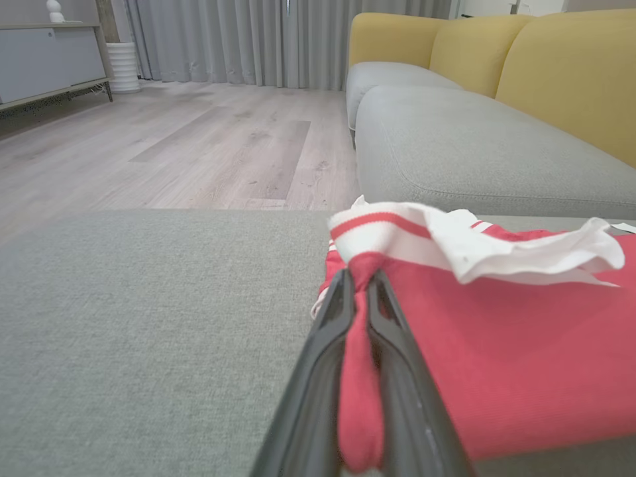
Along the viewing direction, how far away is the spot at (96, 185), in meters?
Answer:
The camera is 1.297 m from the spot at (96, 185).
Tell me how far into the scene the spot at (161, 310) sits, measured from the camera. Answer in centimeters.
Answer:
Looks like 22.2 cm.
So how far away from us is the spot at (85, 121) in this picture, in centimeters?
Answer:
204.5 cm.
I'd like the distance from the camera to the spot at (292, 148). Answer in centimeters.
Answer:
172.6 cm.
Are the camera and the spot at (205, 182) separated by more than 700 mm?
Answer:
yes
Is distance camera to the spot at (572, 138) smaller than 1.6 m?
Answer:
yes
